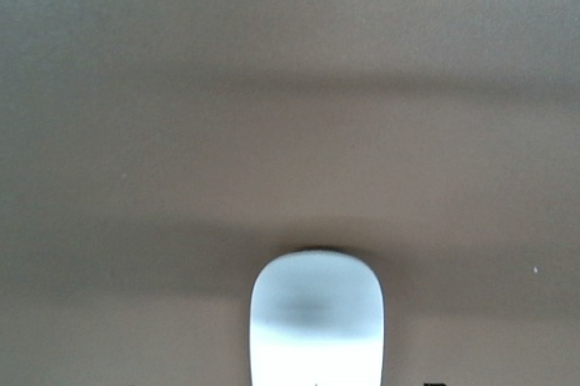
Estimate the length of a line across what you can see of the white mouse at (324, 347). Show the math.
True span ≈ 5.8 cm
Opposite edges: (250, 347), (383, 347)
Span in the image = 383 - 250 = 133 px
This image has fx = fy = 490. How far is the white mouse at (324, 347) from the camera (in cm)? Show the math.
Depth = focal length × true span / span in the image = 490 × 5.8 / 133 = 21.4 cm
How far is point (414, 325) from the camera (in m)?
0.229
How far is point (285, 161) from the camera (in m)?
0.193
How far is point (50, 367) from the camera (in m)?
0.248
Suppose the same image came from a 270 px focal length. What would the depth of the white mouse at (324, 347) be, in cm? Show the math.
Depth = focal length × true span / span in the image = 270 × 5.8 / 133 = 11.8 cm
